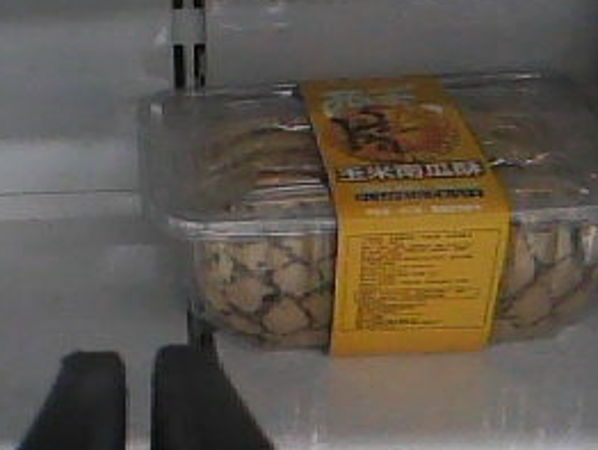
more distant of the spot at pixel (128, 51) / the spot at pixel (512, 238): The spot at pixel (128, 51).
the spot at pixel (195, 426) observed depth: 9.8 cm.
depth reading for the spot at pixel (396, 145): 54.8 cm.
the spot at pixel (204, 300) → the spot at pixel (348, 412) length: 8.6 cm.
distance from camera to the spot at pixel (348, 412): 52.3 cm.
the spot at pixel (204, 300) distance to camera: 54.9 cm.
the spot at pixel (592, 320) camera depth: 59.0 cm.
